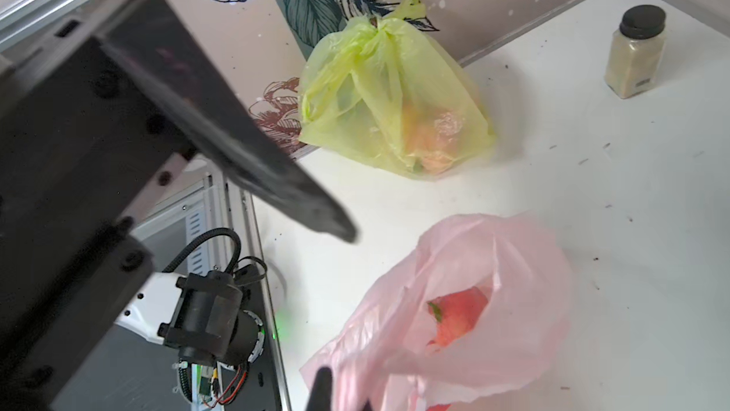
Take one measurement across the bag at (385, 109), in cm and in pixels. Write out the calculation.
Physical size ~ 21.4 cm
Edge pixels: (344, 28), (419, 175)
Size in the image = sqrt((419 - 344)**2 + (175 - 28)**2) = 165 px
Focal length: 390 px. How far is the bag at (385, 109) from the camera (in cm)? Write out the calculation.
Distance from the camera = focal length * physical size / size in the image = 390 * 21.4 / 165 = 50.6 cm
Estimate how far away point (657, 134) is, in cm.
48.5
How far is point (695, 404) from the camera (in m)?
0.348
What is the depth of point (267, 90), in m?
0.661
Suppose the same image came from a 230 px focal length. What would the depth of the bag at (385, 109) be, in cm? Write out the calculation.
Distance from the camera = focal length * physical size / size in the image = 230 * 21.4 / 165 = 29.8 cm
